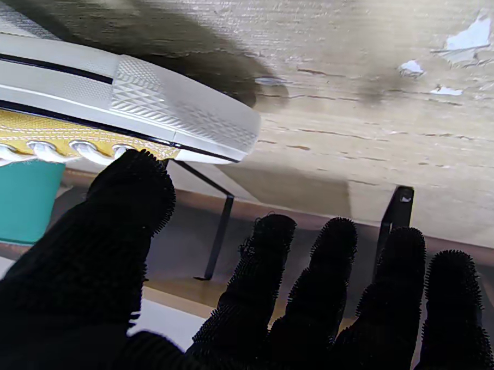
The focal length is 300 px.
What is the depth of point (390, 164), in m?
0.234
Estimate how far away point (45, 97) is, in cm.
11.9
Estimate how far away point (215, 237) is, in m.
0.518
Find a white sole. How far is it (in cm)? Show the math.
Pixel: (60, 80)
Edges: (87, 124), (106, 52)
Span in pixels = sqrt((106 - 87)^2 + (124 - 52)^2) = 74 px
Physical span: about 3.2 cm
Distance = focal length * physical span / span in pixels = 300 * 3.2 / 74 = 13.0 cm
